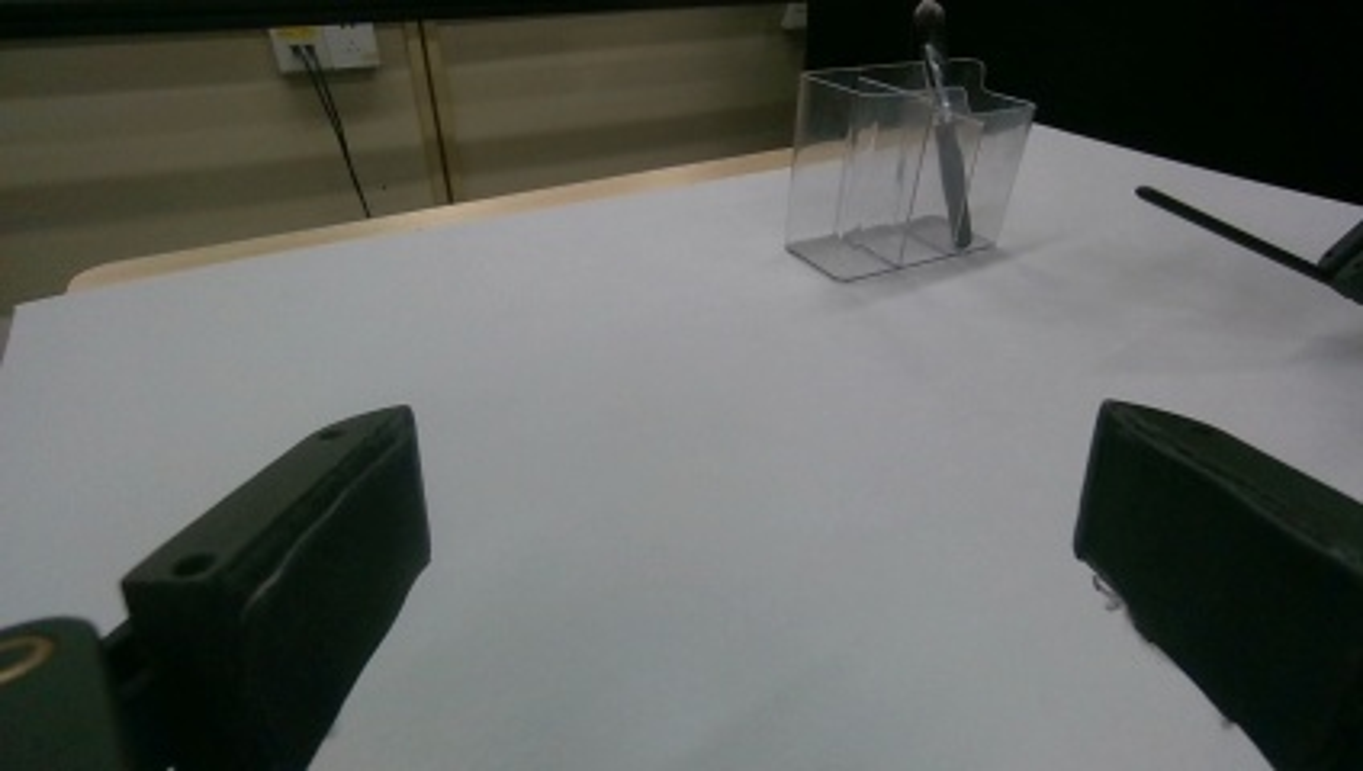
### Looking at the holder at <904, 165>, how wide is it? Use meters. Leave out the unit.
0.132

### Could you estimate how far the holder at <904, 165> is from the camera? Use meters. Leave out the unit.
0.362

